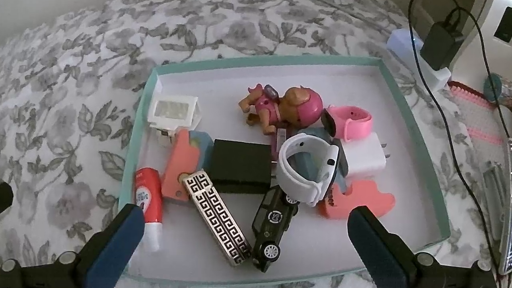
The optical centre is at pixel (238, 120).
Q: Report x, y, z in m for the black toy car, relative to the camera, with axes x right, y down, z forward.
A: (0.022, 0.065, 0.172)
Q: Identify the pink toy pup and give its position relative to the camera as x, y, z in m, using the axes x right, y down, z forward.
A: (0.034, -0.028, 0.231)
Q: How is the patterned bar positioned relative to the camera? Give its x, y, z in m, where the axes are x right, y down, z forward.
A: (-0.020, 0.065, 0.182)
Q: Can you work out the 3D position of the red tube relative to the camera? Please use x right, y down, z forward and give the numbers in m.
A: (-0.082, 0.061, 0.195)
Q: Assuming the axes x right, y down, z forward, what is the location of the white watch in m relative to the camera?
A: (0.057, 0.030, 0.208)
